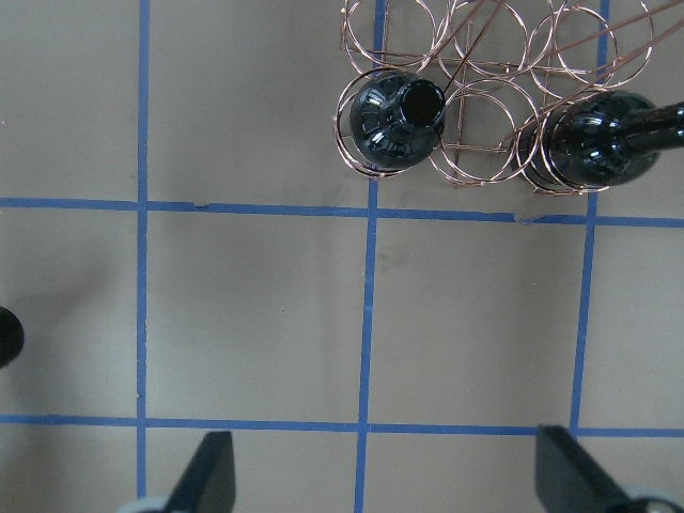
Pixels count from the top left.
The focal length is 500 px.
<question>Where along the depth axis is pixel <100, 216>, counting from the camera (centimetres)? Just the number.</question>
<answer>52.4</answer>
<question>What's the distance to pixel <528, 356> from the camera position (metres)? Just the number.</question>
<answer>0.546</answer>
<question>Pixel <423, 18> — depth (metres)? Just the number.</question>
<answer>0.511</answer>
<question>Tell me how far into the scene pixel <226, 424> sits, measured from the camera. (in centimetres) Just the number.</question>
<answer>54.7</answer>
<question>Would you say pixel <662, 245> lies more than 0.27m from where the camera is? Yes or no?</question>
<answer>yes</answer>
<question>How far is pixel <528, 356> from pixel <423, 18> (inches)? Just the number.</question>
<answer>14.8</answer>
